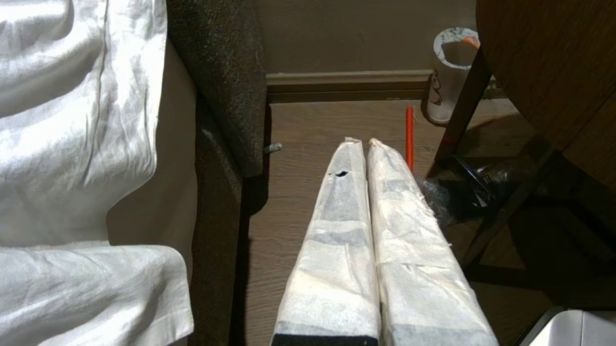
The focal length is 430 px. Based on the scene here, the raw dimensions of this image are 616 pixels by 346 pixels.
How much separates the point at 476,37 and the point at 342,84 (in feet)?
0.918

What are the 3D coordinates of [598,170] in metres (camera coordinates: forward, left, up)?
(0.309, -0.219, 0.002)

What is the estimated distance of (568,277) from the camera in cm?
74.0

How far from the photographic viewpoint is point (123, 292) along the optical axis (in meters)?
0.214

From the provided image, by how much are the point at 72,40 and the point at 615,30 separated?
0.316 metres

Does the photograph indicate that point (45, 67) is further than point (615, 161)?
No

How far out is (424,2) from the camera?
724 mm

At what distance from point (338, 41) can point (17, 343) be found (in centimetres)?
72.4

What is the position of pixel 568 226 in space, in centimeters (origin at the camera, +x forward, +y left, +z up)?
(77.2, -49.0, -10.0)

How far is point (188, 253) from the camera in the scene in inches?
16.34

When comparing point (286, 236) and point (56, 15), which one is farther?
point (286, 236)

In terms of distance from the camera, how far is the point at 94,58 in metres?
0.265

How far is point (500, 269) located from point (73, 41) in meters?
0.744

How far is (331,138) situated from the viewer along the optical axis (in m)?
0.906

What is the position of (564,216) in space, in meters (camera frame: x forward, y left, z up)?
(0.779, -0.485, -0.083)

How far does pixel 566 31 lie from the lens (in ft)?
0.903

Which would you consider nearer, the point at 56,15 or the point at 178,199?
the point at 56,15

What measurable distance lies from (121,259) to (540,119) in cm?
31.5

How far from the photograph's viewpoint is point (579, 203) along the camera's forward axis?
0.765 m

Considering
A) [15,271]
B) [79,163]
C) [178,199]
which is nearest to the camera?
[15,271]

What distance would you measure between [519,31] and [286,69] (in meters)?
0.608

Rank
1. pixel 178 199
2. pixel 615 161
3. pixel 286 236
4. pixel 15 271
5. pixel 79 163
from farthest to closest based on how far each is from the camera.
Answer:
pixel 286 236, pixel 178 199, pixel 615 161, pixel 79 163, pixel 15 271

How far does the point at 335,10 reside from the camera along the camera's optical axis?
745 mm
